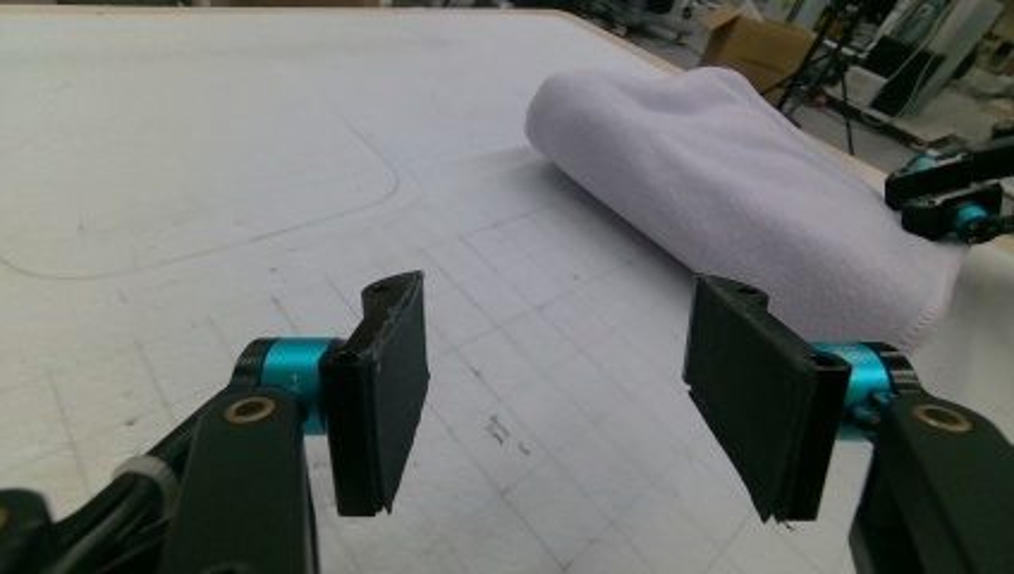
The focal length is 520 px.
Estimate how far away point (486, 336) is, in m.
0.181
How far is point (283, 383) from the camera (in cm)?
7.7
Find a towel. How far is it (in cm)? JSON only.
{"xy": [742, 204], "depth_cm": 20.8}
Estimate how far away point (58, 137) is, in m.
0.208
